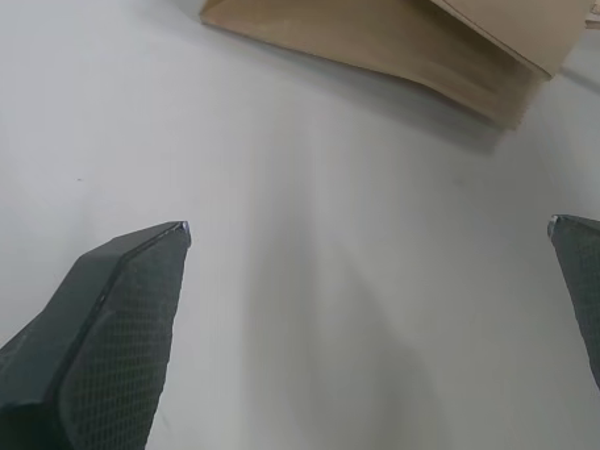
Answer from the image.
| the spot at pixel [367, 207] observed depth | 161 mm |
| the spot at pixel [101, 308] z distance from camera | 67 mm |
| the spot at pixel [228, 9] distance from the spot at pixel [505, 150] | 121 mm |
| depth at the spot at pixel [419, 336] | 137 mm |
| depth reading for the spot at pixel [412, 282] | 146 mm |
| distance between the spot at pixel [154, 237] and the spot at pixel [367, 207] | 87 mm |
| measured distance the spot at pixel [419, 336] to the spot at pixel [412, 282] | 16 mm |
